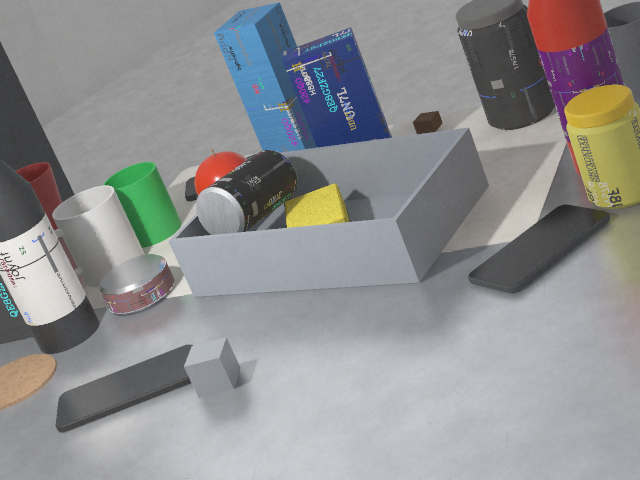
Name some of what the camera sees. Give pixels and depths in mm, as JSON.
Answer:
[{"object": "can", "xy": [137, 284], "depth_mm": 1605}, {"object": "box", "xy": [335, 90], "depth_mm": 1659}]

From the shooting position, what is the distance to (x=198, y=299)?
1.593 metres

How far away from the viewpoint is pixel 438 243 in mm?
1472

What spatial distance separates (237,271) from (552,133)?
41.1 centimetres

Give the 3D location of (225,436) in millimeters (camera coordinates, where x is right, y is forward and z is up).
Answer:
(-89, 1305, -184)

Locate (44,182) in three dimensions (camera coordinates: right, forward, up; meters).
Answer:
(-0.382, 1.929, 0.080)

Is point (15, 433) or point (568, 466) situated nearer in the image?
point (568, 466)

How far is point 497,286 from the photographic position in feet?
4.448

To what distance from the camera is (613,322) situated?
123.6cm

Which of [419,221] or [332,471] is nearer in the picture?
[332,471]

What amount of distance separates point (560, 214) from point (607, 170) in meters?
0.072

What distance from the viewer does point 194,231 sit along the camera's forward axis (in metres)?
1.602

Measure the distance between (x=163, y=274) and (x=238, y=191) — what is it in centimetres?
14.7

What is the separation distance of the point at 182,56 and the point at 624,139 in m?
3.802

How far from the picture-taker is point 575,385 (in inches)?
46.14

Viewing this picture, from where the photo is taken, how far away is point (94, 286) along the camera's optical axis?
1.733 meters

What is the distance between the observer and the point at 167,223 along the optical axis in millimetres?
1784

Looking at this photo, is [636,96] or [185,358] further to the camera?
[636,96]
